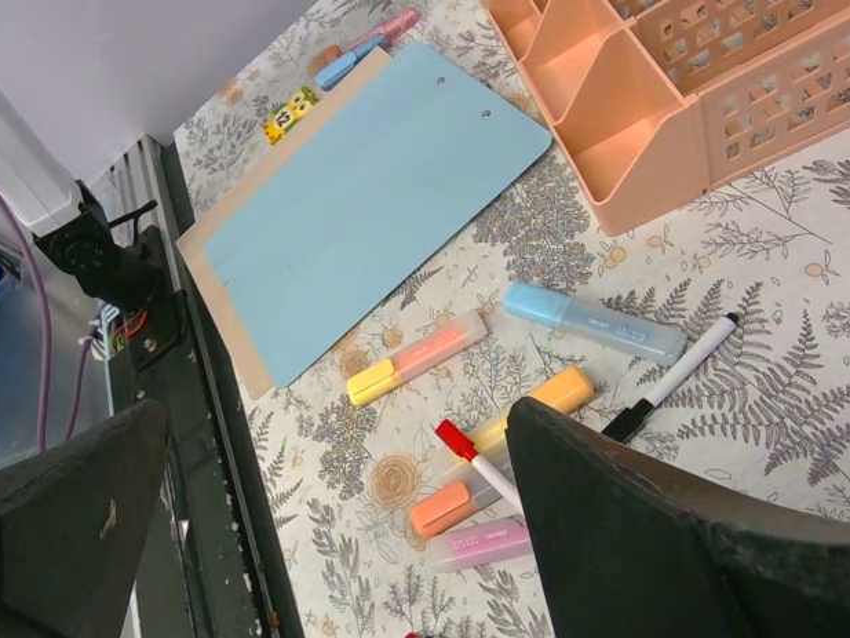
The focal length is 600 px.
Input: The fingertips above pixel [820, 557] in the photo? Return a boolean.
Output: True.
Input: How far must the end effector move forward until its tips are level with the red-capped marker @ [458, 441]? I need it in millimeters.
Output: 116 mm.
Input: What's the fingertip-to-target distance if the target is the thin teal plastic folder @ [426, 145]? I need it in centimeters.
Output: 44 cm.
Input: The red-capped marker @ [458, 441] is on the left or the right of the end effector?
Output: Right.
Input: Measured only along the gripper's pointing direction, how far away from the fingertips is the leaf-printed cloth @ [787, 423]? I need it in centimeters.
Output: 9 cm.
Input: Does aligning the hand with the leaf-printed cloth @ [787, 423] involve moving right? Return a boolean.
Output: True
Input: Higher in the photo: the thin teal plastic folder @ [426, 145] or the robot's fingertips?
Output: The thin teal plastic folder @ [426, 145].
